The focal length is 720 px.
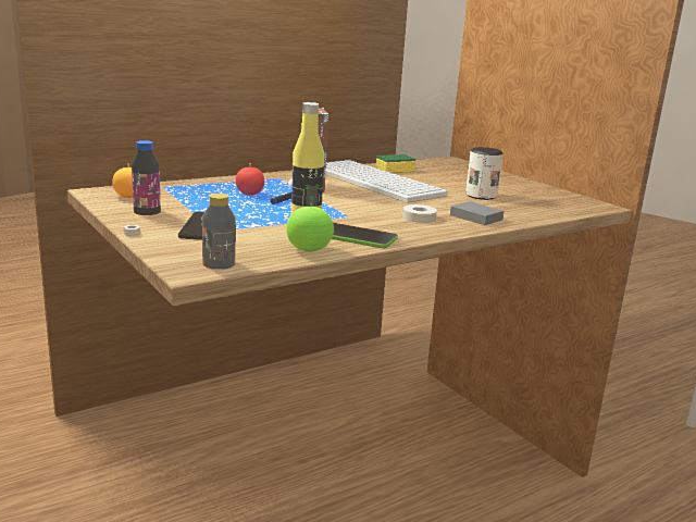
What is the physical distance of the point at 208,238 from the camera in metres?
1.138

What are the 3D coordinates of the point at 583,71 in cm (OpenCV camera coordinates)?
(55.8, -45.0, 171.5)

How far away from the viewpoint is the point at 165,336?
2130 mm

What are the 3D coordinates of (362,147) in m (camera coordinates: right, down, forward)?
(0.047, -0.365, 2.312)

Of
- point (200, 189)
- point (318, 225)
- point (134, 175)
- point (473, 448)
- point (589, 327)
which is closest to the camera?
point (318, 225)

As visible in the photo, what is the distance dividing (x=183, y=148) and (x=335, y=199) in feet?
1.950

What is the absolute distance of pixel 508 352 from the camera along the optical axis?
6.759 ft

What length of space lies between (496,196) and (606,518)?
32.48 inches

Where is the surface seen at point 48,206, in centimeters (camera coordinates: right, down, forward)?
(-76.1, -14.0, 182.3)

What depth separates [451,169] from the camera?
6.452 ft

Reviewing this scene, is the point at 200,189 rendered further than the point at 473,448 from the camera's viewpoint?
No

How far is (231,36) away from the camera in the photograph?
6.402 ft

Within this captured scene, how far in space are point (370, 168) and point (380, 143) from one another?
0.526m

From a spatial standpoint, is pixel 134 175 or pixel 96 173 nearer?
pixel 134 175

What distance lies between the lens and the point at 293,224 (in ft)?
4.023

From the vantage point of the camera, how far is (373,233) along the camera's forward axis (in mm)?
1354

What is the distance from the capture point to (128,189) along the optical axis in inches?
58.45

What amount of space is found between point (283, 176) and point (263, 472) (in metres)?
0.751

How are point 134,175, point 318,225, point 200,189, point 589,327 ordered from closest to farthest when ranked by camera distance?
point 318,225 → point 134,175 → point 200,189 → point 589,327

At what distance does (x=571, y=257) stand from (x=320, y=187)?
0.770 metres

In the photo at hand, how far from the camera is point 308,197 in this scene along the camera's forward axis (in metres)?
1.375

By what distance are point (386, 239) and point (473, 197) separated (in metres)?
0.431
